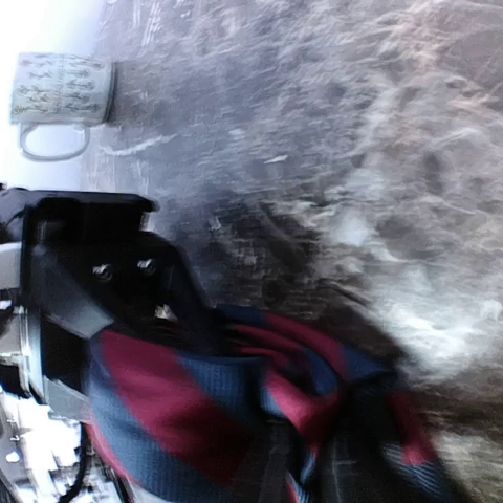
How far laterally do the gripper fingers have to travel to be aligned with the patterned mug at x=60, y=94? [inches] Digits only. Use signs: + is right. -10.3
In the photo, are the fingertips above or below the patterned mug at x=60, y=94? below
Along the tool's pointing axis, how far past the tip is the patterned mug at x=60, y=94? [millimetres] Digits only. 273
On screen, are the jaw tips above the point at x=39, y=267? no
